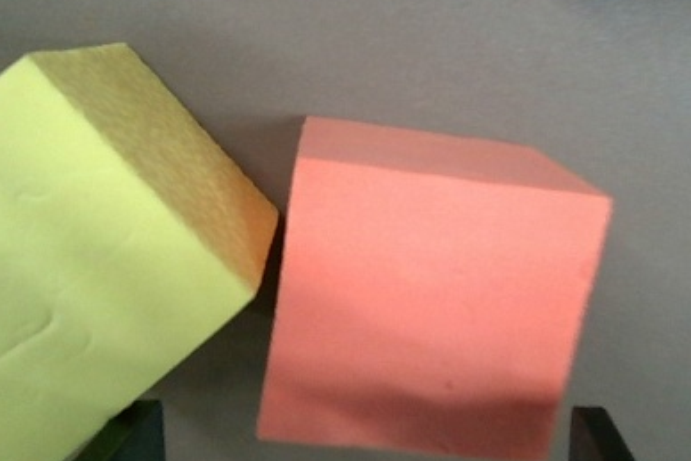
1. If a cover slid in from the right edge of the image, would the orange block near (433, 289) be hidden before or after the yellow block near (31, 264)?
[A] after
[B] before
[B]
2. If this picture were projected onto a screen, which side would the yellow block near (31, 264) be on for the audience in front: right or left?
[A] right
[B] left
[B]
